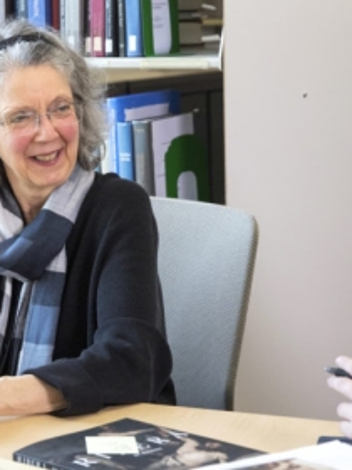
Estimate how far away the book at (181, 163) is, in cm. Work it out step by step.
Edges: (174, 115), (174, 198)
True size ≈ 18.6 cm
Size in pixels = 198 − 115 = 83 px
Focal length ≈ 1230 px
Depth = focal length × true size ÷ size in pixels = 1230 × 18.6 ÷ 83 = 275.6 cm
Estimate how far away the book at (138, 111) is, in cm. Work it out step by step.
Edges: (131, 94), (131, 179)
True size ≈ 19.0 cm
Size in pixels = 179 − 94 = 85 px
Depth = focal length × true size ÷ size in pixels = 1230 × 19.0 ÷ 85 = 274.9 cm
